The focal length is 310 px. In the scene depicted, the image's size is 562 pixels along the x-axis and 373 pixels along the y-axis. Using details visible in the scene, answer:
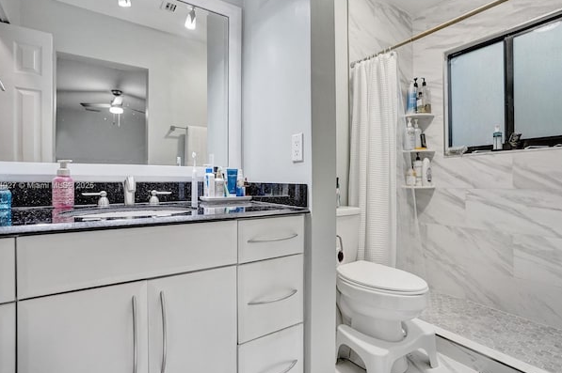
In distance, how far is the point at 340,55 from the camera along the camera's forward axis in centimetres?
215

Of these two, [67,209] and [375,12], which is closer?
[67,209]

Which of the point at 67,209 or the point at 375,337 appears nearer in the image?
the point at 67,209

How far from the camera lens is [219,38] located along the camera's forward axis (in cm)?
179

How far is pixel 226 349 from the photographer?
108cm

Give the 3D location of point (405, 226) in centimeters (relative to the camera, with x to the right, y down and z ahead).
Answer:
(103, 34, 256)

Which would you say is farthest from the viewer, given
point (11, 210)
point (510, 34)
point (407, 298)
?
point (510, 34)

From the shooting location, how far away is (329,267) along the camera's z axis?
138 centimetres

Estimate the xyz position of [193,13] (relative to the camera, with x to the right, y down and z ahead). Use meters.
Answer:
(-0.50, -0.99, 1.72)

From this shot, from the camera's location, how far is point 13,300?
749 millimetres

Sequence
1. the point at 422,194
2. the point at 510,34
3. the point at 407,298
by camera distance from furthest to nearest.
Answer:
the point at 422,194 > the point at 510,34 > the point at 407,298

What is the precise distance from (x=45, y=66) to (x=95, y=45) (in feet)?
0.79

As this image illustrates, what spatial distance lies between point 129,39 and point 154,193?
0.80m

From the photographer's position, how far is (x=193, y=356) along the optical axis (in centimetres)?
101

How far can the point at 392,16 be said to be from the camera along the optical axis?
2.55 m

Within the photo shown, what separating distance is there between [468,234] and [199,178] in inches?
80.9

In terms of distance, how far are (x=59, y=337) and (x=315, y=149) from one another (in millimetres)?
1065

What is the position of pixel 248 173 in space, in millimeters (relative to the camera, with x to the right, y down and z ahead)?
(-188, -77, 1777)

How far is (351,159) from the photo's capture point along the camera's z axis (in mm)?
2139

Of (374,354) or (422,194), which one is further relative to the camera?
(422,194)

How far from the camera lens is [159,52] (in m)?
1.64

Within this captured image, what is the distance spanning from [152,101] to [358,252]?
1495 millimetres

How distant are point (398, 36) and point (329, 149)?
184 centimetres
